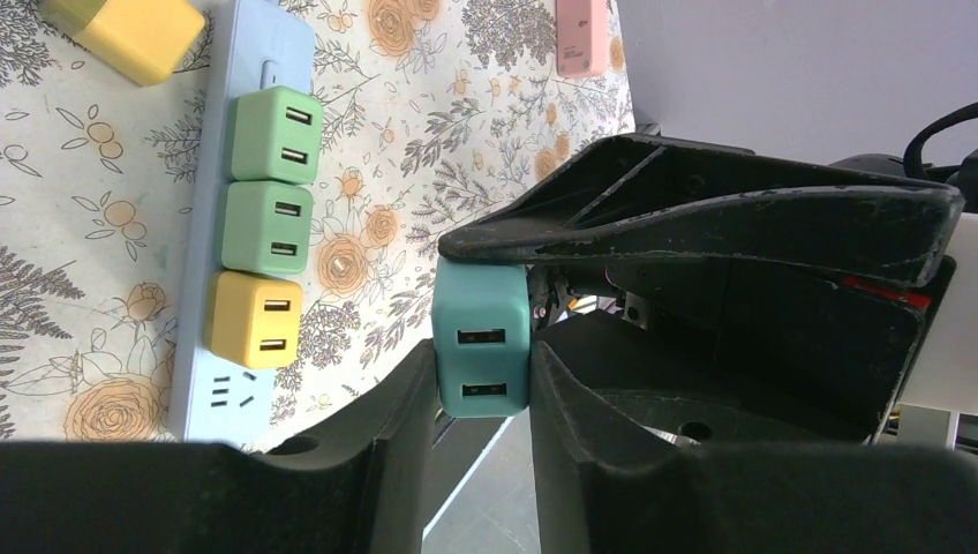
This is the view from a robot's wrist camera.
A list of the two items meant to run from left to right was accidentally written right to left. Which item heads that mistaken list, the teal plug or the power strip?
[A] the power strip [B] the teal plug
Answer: [B] the teal plug
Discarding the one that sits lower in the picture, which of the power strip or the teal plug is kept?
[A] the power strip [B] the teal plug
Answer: [A] the power strip
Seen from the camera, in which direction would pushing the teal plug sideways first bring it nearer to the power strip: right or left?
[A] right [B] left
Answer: [B] left
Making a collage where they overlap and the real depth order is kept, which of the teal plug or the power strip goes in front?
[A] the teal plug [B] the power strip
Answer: [A] the teal plug
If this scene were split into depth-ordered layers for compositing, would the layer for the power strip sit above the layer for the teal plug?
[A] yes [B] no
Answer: [B] no
